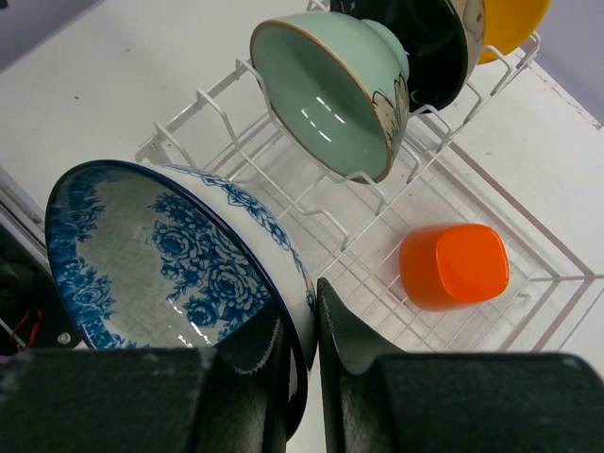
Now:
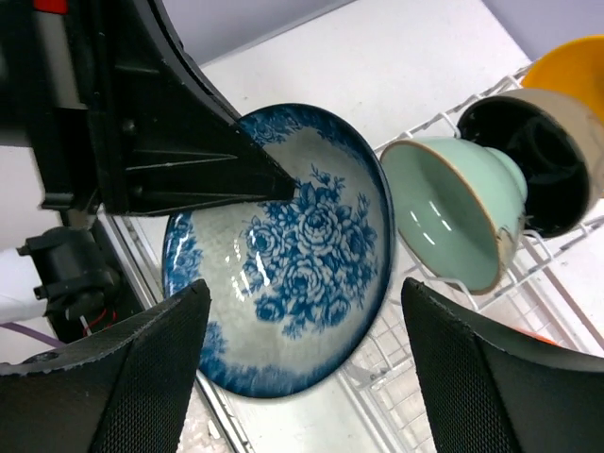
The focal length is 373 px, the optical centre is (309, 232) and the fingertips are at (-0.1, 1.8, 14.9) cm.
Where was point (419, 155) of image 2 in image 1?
[289, 38]
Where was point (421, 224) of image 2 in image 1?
[314, 123]
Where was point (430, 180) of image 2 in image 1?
[312, 71]
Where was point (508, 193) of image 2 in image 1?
[384, 61]
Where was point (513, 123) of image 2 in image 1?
out of view
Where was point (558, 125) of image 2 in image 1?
out of view
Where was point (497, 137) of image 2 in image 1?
[373, 8]
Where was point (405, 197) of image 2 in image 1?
[292, 94]
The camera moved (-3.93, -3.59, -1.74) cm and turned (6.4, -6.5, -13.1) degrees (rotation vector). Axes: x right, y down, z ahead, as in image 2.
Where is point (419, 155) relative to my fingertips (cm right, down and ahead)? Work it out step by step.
Match in image 1: (289, 38)
Lens distortion: small
Without the rotation = (289, 38) rotated by (-6.4, 6.5, 13.1) degrees = (369, 92)
Disparity in y = 92 − 155 = -63 px
Pixels from centre = 92 − 232 = -140 px
Depth = (focal length × move down − pixels from centre × move ahead) ÷ disparity = (373 × (-3.59) − (-140) × (-1.74)) ÷ (-63) = (-1339.07 − 243.6) ÷ (-63) = -1582.67 ÷ (-63) = 25.1 cm
Right of the camera = (x − centre x) × depth ÷ focal length = (419 − 309) × 25.1 ÷ 373 = 7.4 cm
Down from the camera = (y − centre y) × depth ÷ focal length = (155 − 232) × 25.1 ÷ 373 = -5.2 cm
Offset = (right, down, depth) − fingertips = (7.4, -5.2, 25.1) − (-0.1, 1.8, 14.9) = (7.5, -7.0, 10.2) cm
Would closing now pinch that exact spot? no
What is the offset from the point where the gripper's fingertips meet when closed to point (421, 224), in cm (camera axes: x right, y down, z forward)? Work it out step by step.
Match in image 1: (314, 123)
Lens distortion: small
Without the rotation = (314, 123) rotated by (-6.4, 6.5, 13.1) degrees = (375, 174)
Disparity in y = 174 − 224 = -50 px
Pixels from centre = 174 − 232 = -58 px
Depth = (focal length × move down − pixels from centre × move ahead) ÷ disparity = (373 × (-3.59) − (-58) × (-1.74)) ÷ (-50) = (-1339.07 − 100.92) ÷ (-50) = -1439.99 ÷ (-50) = 28.8 cm
Right of the camera = (x − centre x) × depth ÷ focal length = (421 − 309) × 28.8 ÷ 373 = 8.6 cm
Down from the camera = (y − centre y) × depth ÷ focal length = (224 − 232) × 28.8 ÷ 373 = -0.6 cm
Offset = (right, down, depth) − fingertips = (8.6, -0.6, 28.8) − (-0.1, 1.8, 14.9) = (8.7, -2.4, 13.9) cm
Would closing now pinch that exact spot? no
